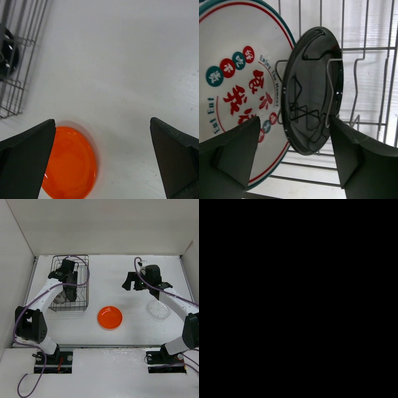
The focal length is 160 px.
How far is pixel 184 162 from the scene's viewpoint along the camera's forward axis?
8.0 centimetres

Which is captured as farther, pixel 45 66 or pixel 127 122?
pixel 45 66

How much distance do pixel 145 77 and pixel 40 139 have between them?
0.689 ft

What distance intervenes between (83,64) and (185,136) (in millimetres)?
270

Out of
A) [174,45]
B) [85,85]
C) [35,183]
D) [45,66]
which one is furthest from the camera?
[45,66]

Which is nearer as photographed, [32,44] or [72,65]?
[72,65]

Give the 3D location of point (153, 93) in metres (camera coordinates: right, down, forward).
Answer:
(0.091, -0.009, 0.269)

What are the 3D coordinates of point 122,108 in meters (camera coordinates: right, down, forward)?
(0.041, 0.016, 0.293)

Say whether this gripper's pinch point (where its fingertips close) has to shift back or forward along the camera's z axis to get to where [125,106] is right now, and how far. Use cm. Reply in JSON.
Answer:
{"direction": "forward", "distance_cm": 14.1}

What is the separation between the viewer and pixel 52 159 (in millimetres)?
349

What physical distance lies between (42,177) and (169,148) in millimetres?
93

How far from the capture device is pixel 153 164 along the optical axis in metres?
0.264

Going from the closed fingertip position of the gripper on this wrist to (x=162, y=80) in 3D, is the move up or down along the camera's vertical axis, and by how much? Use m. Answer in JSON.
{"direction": "up", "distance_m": 0.052}

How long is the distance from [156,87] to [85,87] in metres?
0.135

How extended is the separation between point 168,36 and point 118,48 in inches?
3.44

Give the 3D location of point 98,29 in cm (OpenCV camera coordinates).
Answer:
(-0.2, -13.7, 32.1)

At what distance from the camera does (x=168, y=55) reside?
261 millimetres

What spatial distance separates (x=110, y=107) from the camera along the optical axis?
0.992ft

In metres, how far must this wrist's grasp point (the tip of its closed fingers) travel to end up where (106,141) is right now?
0.165

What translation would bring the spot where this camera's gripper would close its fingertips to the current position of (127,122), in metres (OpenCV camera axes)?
(0.046, 0.021, 0.138)

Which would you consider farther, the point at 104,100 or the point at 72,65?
the point at 72,65

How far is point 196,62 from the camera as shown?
0.242m

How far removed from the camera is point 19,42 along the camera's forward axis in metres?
0.417

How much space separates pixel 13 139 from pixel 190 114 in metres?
0.239

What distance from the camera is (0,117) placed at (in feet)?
1.442

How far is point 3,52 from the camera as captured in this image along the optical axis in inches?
14.33

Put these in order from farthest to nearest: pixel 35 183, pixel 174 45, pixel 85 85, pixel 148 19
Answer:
1. pixel 85 85
2. pixel 148 19
3. pixel 174 45
4. pixel 35 183
